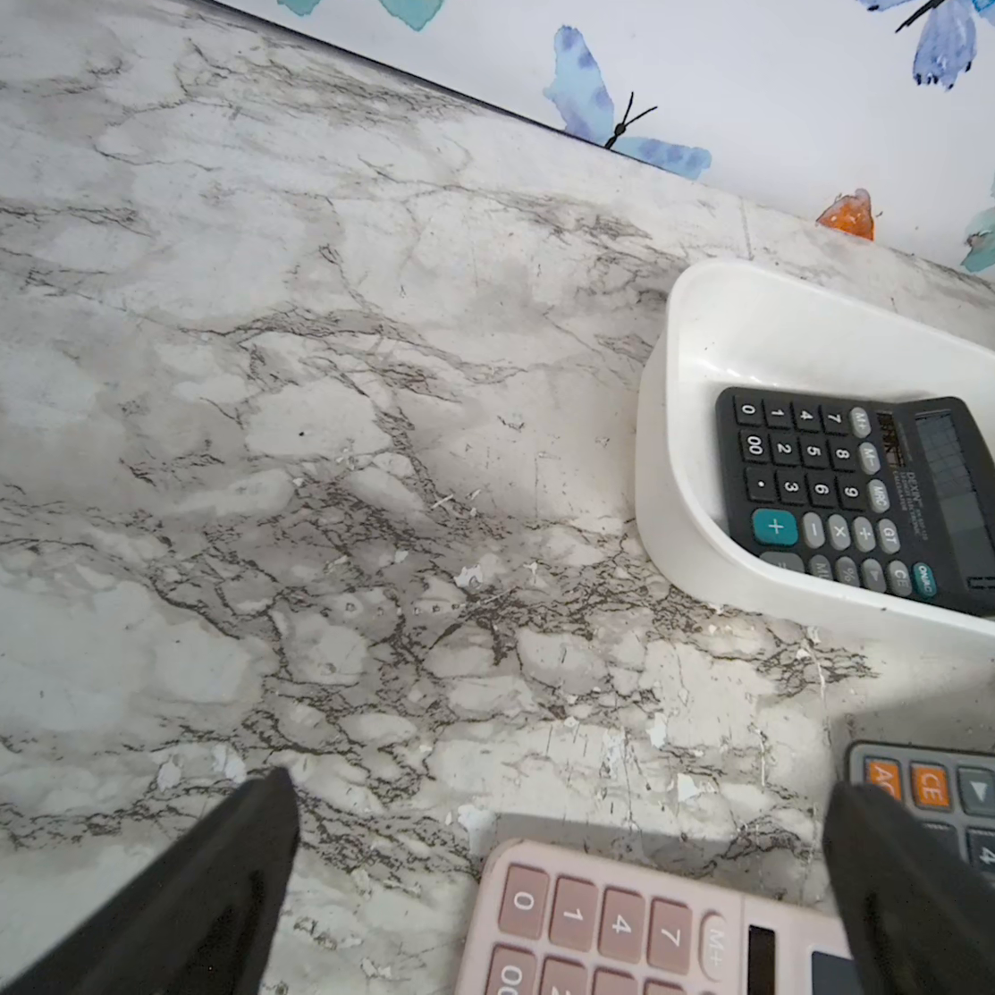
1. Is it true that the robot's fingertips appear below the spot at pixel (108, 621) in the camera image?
Yes
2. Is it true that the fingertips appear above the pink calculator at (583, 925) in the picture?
Yes
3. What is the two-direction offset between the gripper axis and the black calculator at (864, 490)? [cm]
Right: 15.4 centimetres; down: 5.8 centimetres
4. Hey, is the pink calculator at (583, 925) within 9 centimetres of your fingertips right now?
No
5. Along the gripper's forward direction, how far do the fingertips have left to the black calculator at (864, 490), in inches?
8.0 inches
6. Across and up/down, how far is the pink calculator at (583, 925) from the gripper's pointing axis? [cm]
Right: 0.9 centimetres; down: 13.8 centimetres
